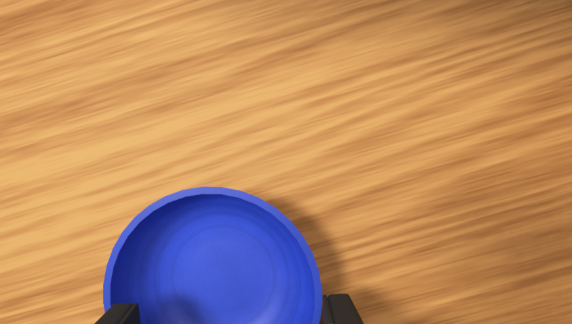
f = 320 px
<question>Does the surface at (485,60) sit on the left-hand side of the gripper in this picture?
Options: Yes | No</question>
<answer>No</answer>
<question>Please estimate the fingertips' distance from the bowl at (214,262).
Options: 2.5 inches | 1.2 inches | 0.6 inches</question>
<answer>1.2 inches</answer>
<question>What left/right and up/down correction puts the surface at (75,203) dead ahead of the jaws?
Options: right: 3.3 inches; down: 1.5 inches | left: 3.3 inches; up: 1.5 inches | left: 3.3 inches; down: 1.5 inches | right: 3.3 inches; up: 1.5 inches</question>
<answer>left: 3.3 inches; up: 1.5 inches</answer>
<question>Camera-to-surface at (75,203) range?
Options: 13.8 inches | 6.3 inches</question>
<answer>6.3 inches</answer>
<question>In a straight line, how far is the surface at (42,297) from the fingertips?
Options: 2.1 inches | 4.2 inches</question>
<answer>4.2 inches</answer>
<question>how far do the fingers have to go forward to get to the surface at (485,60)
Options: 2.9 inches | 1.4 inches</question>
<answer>1.4 inches</answer>
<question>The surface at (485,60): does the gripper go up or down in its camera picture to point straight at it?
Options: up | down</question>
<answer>up</answer>
